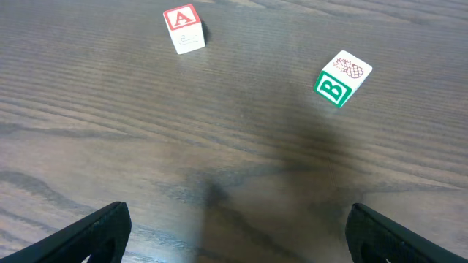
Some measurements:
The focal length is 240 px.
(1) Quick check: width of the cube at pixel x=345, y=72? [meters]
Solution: approximately 0.031 meters
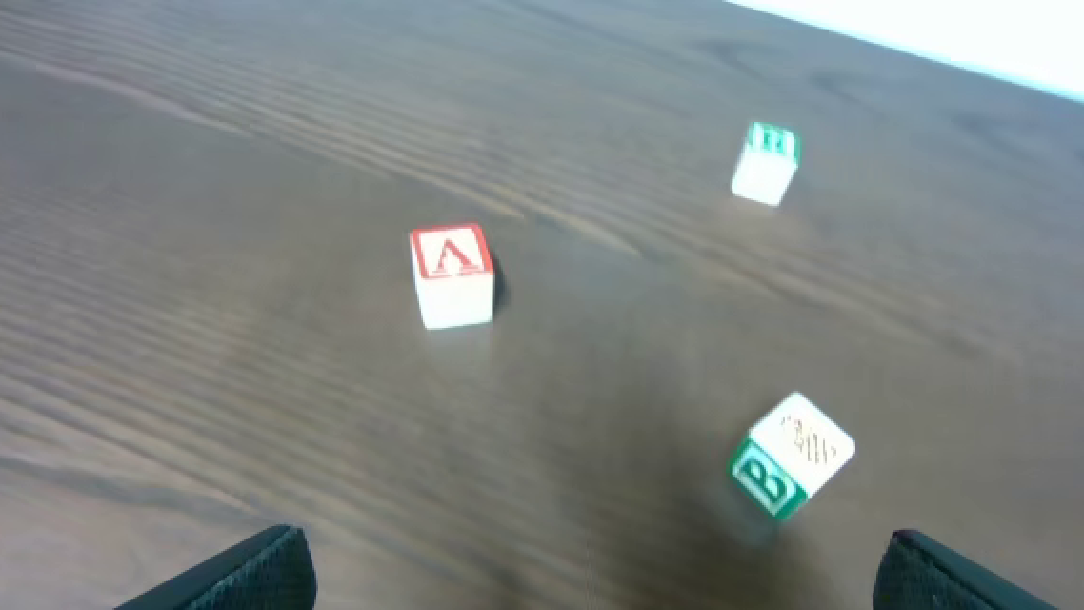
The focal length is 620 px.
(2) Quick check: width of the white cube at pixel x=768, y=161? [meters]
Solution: approximately 0.031 meters
